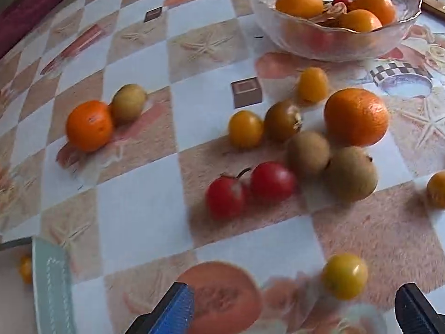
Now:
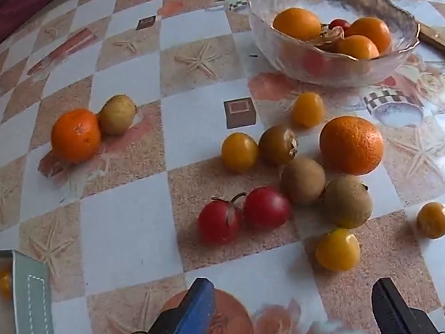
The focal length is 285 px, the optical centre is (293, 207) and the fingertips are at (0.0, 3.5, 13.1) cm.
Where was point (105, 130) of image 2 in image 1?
[118, 119]
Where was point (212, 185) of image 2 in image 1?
[220, 163]
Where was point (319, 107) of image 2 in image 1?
[323, 81]
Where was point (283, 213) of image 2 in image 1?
[289, 187]
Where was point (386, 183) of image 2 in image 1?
[394, 154]
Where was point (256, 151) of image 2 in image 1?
[262, 128]
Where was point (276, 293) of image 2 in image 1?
[283, 265]
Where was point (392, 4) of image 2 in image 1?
out of view
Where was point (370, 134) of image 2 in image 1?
[373, 104]
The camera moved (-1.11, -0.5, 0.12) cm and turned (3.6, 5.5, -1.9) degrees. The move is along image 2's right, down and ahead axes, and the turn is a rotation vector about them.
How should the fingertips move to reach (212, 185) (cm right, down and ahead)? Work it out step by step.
Match in image 1: (220, 163)
Lens distortion: small
Without the rotation = (220, 163) rotated by (-3.6, -5.5, 1.9) degrees = (192, 177)
Disparity in x = 192 - 212 = -20 px
Pixels from centre = 192 - 293 = -101 px
Depth = (focal length * move right - pixels from centre * move ahead) / disparity = (285 * (-1.11) - (-101) * 0.12) / (-20) = (-316.35 - (-12.12)) / (-20) = -304.23 / (-20) = 15.2 cm
Right of the camera: about -4.5 cm
Down from the camera: about -1.3 cm
Offset = (right, down, depth) - fingertips = (-4.5, -1.3, 15.2) - (0.0, 3.5, 13.1) = (-4.5, -4.8, 2.1) cm
Between the fingers? no
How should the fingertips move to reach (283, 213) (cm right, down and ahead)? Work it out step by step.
Match in image 1: (289, 187)
Lens distortion: small
Without the rotation = (289, 187) rotated by (-3.6, -5.5, 1.9) degrees = (262, 204)
Disparity in x = 262 - 283 = -21 px
Pixels from centre = 262 - 293 = -31 px
Depth = (focal length * move right - pixels from centre * move ahead) / disparity = (285 * (-1.11) - (-31) * 0.12) / (-21) = (-316.35 - (-3.72)) / (-21) = -312.63 / (-21) = 14.9 cm
Right of the camera = (x - centre x) * depth / focal length = (283 - 293) * 14.9 / 285 = -0.5 cm
Down from the camera = (y - centre y) * depth / focal length = (213 - 207) * 14.9 / 285 = 0.3 cm
Offset = (right, down, depth) - fingertips = (-0.5, 0.3, 14.9) - (0.0, 3.5, 13.1) = (-0.5, -3.2, 1.8) cm
Between the fingers? no
